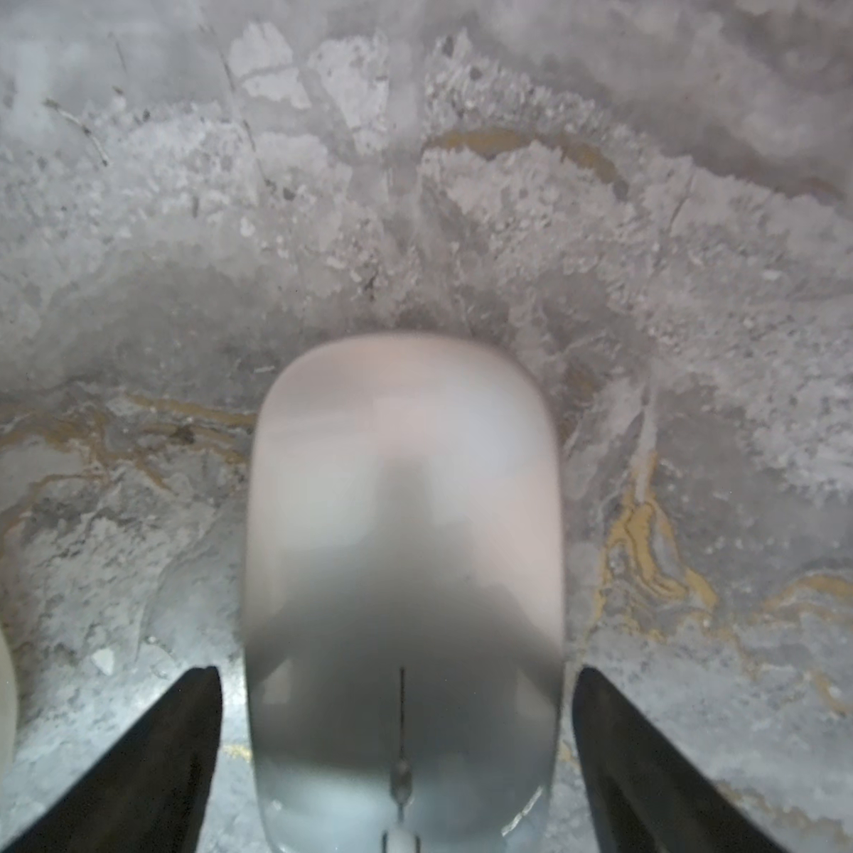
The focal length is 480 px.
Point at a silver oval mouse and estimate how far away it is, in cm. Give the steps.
Location: (421, 771)
Edge pixels: (242, 593), (563, 593)
Apparent size = 563 - 242 = 321 px
Real size ≈ 5.8 cm
Distance from the camera = focal length * real size / apparent size = 480 * 5.8 / 321 = 8.7 cm
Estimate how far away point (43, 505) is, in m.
0.104
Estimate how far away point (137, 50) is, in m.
0.091
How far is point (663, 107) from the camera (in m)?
0.091
